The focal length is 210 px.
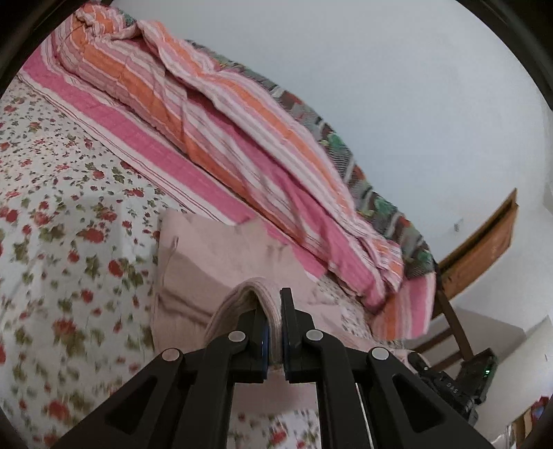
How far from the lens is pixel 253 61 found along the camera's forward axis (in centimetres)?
46.8

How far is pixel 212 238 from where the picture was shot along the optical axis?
0.322 m

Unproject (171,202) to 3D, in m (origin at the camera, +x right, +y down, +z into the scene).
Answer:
(-0.164, -0.061, 0.313)

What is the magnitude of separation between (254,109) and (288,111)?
11.8cm

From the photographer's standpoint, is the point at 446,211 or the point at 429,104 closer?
the point at 429,104

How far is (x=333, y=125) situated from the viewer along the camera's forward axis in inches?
23.56

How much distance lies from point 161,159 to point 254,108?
20.1 cm

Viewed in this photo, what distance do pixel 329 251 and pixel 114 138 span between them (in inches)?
20.72

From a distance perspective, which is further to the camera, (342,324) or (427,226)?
(427,226)

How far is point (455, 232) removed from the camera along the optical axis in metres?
1.064

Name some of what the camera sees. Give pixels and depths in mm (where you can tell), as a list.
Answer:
- bed (52, 207)
- pink garment (207, 263): 265 mm

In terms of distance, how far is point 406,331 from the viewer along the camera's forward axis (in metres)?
0.550

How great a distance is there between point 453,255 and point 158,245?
1800 mm

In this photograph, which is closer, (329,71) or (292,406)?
(292,406)

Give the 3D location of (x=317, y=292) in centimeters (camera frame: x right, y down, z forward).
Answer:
(10.4, 12.2, 48.3)

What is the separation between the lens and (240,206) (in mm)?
437

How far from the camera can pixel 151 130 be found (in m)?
0.339

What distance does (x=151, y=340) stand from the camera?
6.45 inches
